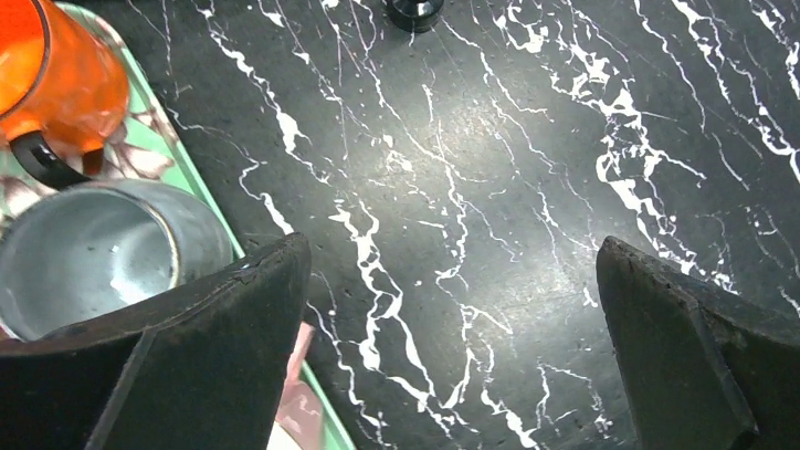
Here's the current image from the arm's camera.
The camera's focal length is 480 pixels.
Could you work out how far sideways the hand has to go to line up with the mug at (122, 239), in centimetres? Around 20.7 cm left.
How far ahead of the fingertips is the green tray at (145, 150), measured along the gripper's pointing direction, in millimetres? 133 mm forward.
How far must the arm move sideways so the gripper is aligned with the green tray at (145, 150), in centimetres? Roughly 20.2 cm left.
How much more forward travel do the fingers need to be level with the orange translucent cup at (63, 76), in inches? The orange translucent cup at (63, 76) is 4.4 in ahead.
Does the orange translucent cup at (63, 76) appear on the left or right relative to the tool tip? Looks like left.
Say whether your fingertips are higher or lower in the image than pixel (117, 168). The fingertips are lower in the image.
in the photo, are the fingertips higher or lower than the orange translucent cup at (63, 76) The fingertips are lower in the photo.
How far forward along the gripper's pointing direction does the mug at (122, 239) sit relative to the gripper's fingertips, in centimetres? About 8.1 cm.
